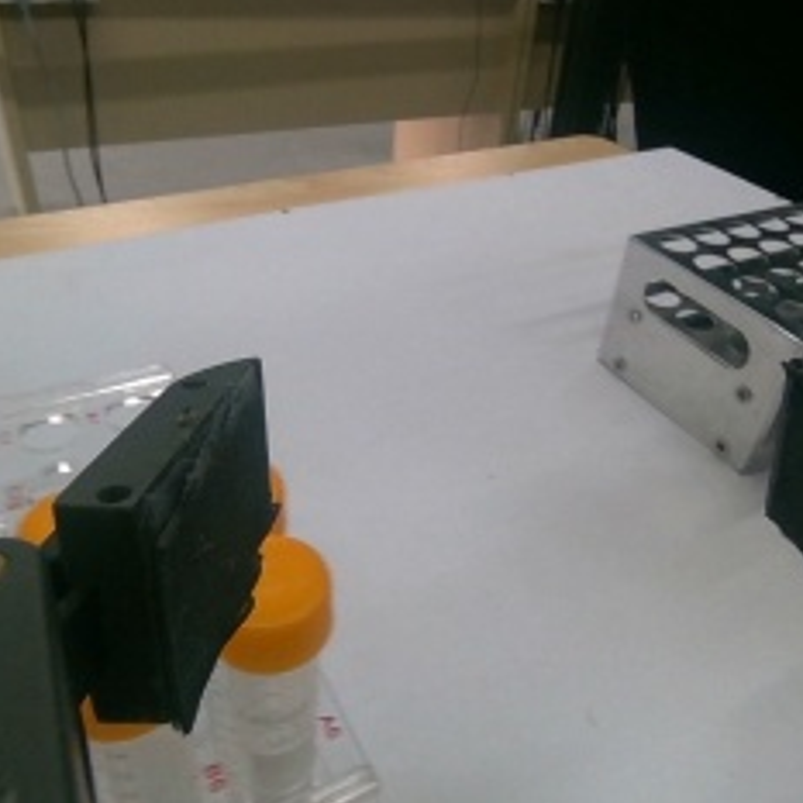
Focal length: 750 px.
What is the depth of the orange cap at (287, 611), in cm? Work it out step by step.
True size ≈ 2.1 cm
Opposite edges: (264, 674), (311, 548)
Apparent size = √((311 - 264)² + (674 - 548)²) = 134 px
Distance = focal length × true size / apparent size = 750 × 2.1 / 134 = 11.8 cm
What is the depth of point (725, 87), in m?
1.351
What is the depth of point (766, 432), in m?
0.327
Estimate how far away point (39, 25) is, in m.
1.334
